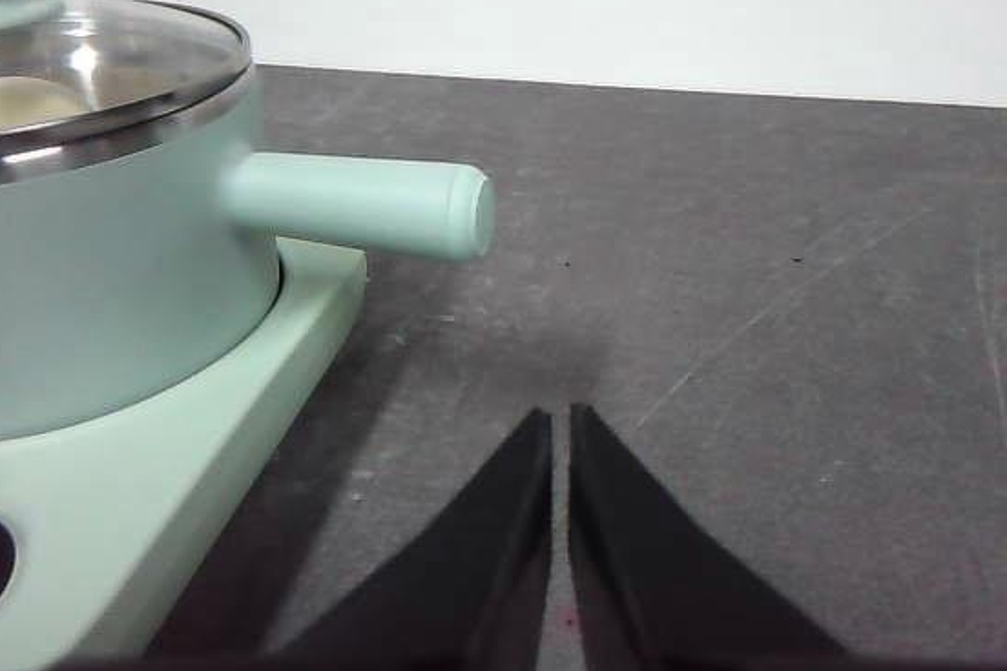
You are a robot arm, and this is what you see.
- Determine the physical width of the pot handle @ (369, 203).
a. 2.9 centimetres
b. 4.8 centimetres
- a
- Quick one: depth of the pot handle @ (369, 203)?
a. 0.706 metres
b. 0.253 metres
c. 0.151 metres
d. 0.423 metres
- b
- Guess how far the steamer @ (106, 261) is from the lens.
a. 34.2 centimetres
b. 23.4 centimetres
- b
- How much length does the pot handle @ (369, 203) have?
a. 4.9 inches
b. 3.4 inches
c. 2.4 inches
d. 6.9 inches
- b
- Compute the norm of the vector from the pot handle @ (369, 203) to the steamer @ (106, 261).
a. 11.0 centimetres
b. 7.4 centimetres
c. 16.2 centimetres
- b
